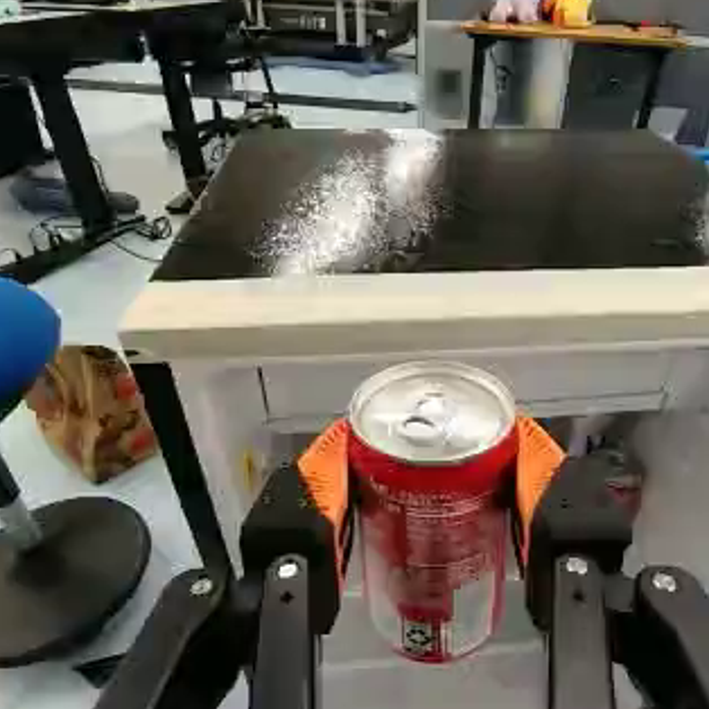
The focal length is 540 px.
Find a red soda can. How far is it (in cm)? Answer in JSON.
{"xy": [434, 423], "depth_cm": 17.0}
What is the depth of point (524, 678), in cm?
79.6
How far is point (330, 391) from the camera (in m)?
0.406
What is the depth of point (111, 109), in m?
3.890
